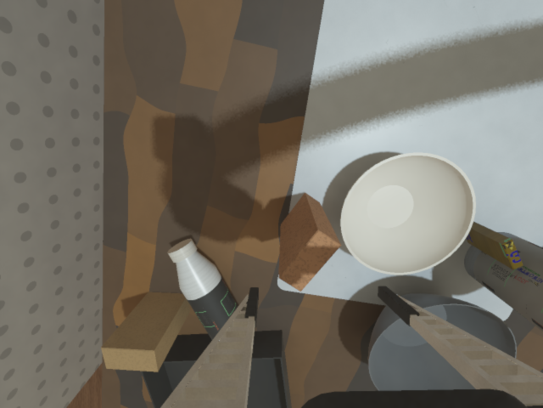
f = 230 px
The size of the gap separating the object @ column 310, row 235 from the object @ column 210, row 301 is 3.7 in.
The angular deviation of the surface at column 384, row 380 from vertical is 25 degrees.
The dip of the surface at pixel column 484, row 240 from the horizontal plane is 90 degrees.
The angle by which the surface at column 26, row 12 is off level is 90 degrees.
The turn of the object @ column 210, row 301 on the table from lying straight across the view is 66 degrees.
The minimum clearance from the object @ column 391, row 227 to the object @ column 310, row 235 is 0.6 in.
